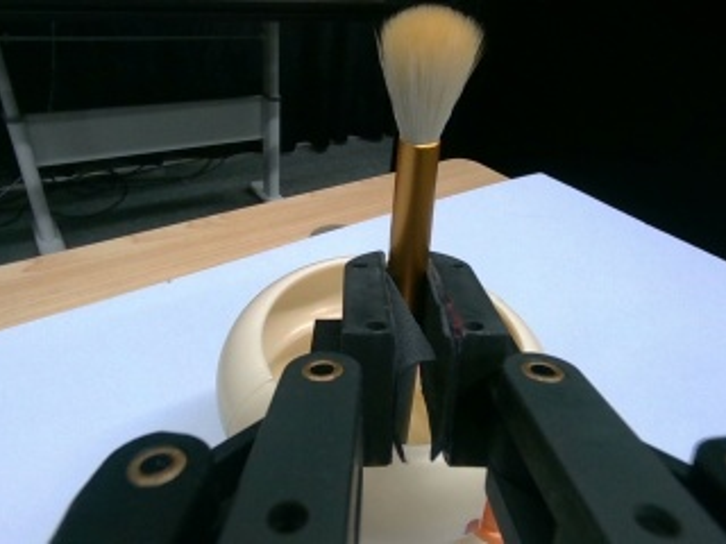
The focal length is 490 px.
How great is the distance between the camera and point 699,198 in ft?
2.994

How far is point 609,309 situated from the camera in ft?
1.112

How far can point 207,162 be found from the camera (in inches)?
83.39

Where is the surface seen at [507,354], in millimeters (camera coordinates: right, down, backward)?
(23, 13, -79)

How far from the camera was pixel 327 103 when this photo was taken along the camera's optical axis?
7.003 ft

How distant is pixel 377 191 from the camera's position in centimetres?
49.5

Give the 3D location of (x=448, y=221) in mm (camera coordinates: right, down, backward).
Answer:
(72, -43, -420)

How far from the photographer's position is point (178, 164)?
6.812 ft

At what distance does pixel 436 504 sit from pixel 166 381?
0.179 meters

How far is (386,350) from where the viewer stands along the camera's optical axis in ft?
0.258

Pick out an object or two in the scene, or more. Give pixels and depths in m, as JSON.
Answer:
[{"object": "holder", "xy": [264, 329], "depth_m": 0.145}, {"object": "brush", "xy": [414, 205], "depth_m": 0.097}, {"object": "pale bristle tuft", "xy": [427, 57], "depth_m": 0.083}]

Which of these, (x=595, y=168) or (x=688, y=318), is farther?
(x=595, y=168)

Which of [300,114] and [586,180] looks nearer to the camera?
[586,180]

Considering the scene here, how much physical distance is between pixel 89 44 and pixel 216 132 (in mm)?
434

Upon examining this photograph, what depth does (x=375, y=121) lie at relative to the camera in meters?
2.354

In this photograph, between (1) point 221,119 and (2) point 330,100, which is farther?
(2) point 330,100

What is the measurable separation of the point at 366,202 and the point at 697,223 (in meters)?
0.778

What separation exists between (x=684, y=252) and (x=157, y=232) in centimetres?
43.7
